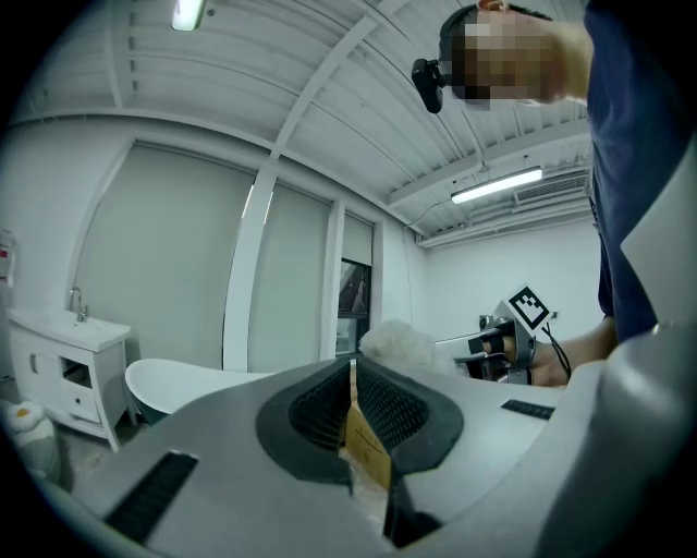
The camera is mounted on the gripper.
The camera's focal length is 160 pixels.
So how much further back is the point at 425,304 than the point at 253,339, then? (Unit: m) 1.70 m.
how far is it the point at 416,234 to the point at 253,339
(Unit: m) 3.24 m.
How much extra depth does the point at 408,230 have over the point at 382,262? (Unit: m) 0.61 m.
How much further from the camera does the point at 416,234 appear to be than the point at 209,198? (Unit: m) 2.00 m.
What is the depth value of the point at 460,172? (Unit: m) 1.44 m.
